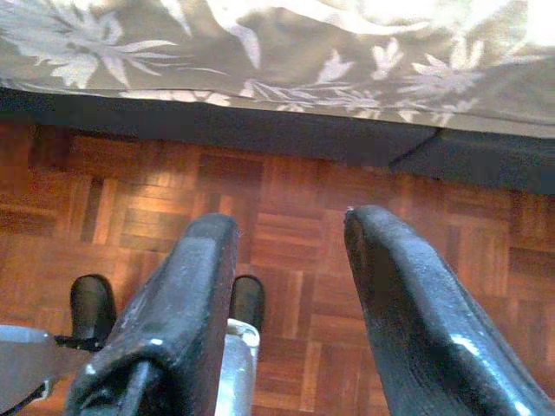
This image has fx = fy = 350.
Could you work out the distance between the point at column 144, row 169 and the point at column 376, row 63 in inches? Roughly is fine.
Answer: 20 inches
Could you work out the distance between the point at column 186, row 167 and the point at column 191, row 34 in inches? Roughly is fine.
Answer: 15 inches
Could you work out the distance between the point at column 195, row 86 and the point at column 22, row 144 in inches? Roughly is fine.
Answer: 18 inches
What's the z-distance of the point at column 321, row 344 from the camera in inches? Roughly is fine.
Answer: 27 inches
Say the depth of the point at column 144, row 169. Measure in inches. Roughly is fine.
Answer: 28 inches
